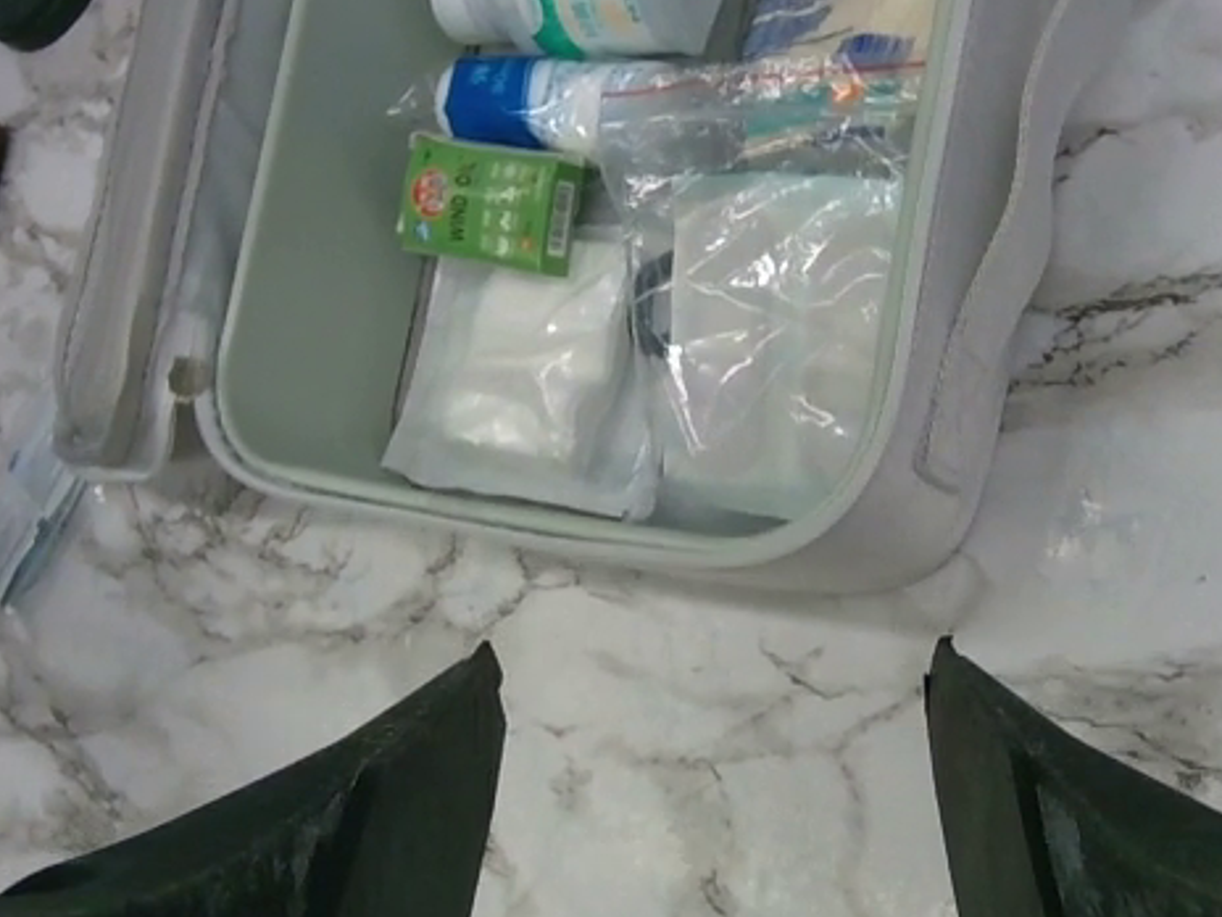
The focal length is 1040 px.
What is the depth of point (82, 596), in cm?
46.4
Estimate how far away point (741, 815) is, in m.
0.305
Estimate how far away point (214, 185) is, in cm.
30.6
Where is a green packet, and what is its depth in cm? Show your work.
Position in the image: (499, 206)
Opposite edges: (481, 258), (499, 149)
Apparent size = sqrt((499 - 481)**2 + (258 - 149)**2) = 110 px
Actual size ~ 3.4 cm
Distance = focal length * actual size / apparent size = 1040 * 3.4 / 110 = 32.1 cm
